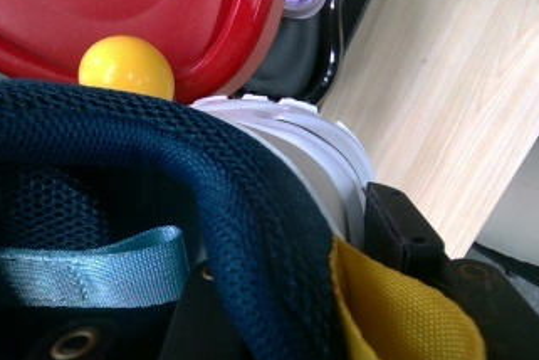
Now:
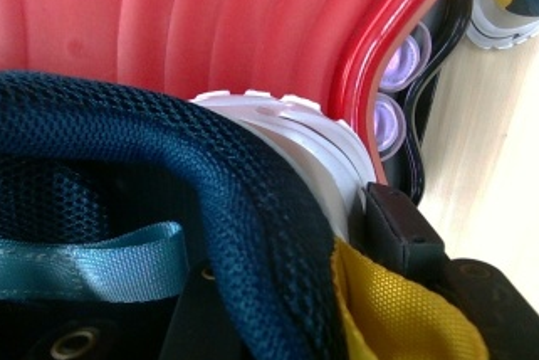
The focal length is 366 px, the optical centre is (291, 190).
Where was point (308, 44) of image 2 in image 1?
out of view
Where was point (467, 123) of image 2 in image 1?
[393, 41]
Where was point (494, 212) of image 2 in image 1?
[398, 137]
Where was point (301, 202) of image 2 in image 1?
on the gripper
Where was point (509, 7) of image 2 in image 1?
out of view
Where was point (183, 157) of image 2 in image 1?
moved
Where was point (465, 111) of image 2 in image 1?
[394, 28]
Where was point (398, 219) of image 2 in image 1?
on the gripper
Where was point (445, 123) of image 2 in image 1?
[373, 36]
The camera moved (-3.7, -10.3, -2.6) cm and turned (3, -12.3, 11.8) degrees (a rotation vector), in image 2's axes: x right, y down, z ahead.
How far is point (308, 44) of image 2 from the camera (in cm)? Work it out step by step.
Same point in image 1: out of view, so can't triangulate
Depth by eye ≈ 16.0 cm
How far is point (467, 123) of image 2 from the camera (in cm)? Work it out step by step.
Same point in image 1: (393, 41)
Lens distortion: small
Corrected for the turn = (393, 41) rotated by (-3, 12.3, -11.8) degrees = (447, 25)
Parallax in y = 25 - 123 = -98 px
Pixels from centre = 25 - 190 = -165 px
Depth = (focal length × move down - pixels from centre × move ahead) / parallax = (366 × (-10.3) - (-165) × (-2.6)) / (-98) = (-3769.8 - 429) / (-98) = -4198.8 / (-98) = 42.8 cm
